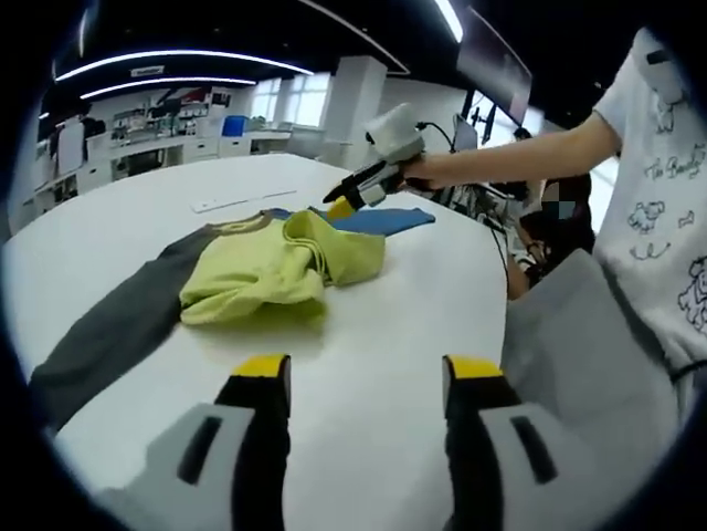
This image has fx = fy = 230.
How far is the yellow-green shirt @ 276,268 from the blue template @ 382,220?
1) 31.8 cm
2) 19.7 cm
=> 1
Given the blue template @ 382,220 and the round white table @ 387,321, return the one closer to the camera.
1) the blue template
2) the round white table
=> 2
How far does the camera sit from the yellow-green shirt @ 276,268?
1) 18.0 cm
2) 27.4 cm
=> 2
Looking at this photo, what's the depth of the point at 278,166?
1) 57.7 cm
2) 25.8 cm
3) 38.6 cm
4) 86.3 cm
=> 4
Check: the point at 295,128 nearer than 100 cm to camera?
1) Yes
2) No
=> 2
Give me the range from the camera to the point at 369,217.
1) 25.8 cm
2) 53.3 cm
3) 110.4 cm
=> 2
